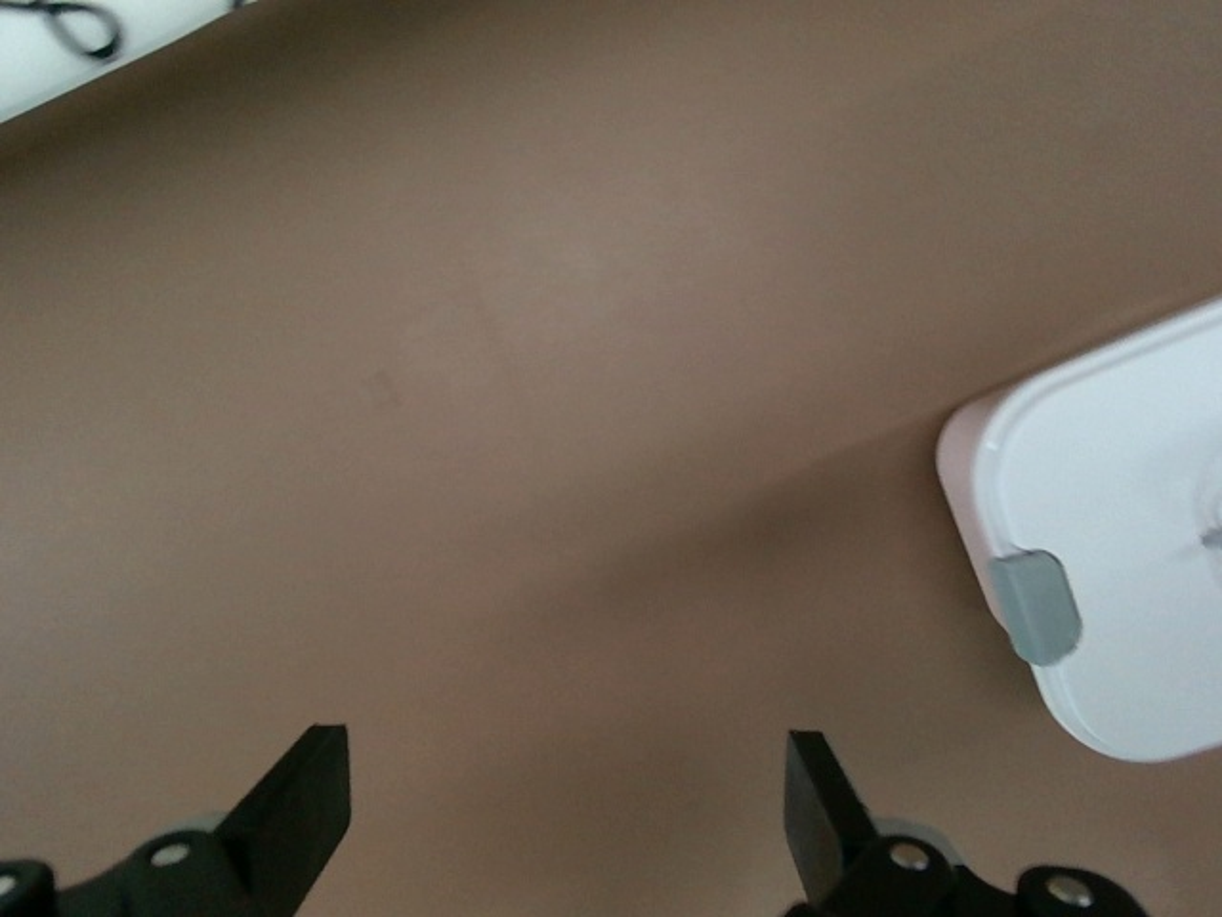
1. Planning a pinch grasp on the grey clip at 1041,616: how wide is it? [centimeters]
3.6 cm or so.
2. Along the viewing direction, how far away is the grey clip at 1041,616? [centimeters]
I'd say 41.3 cm.
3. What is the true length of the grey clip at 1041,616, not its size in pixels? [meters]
Around 0.066 m long.
